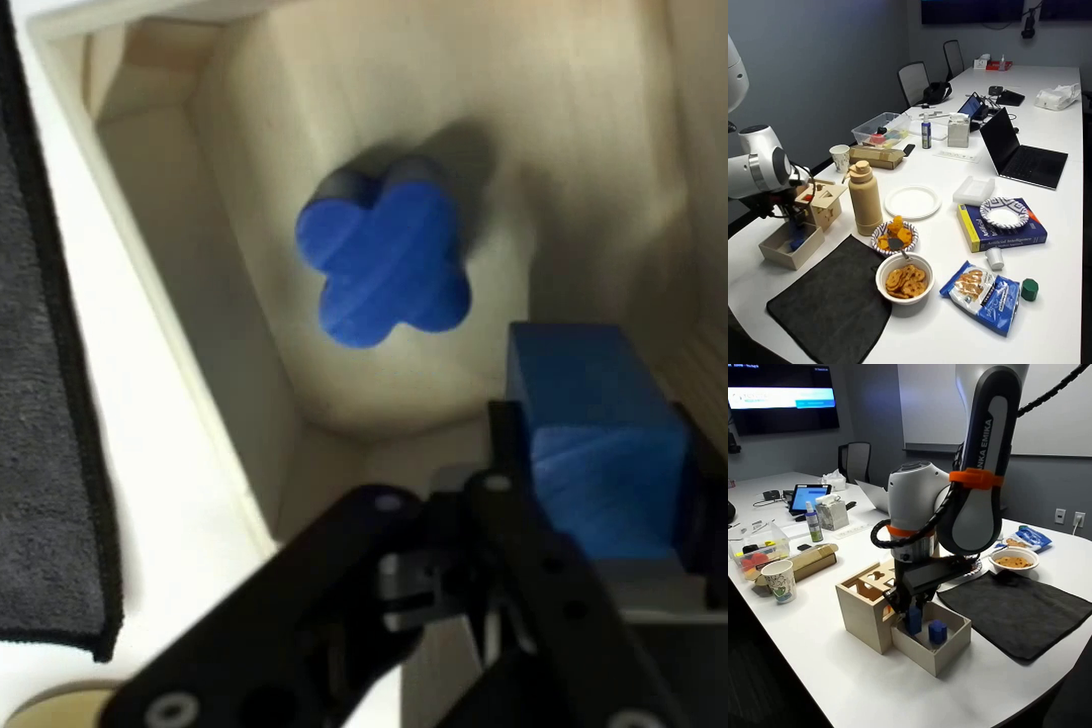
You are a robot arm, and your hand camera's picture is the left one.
Question: Give the depth of the long blue block at pixel x=601, y=495 relative to the camera. (Unit: centimeters)
Answer: 14.6

Question: Range to the blue clover block at pixel x=383, y=258? (Unit: centimeters)
Answer: 16.4

Question: Is the long blue block at pixel x=601, y=495 small enough across to fit a 7.5 centimeters opening? (yes/no)
Answer: Yes.

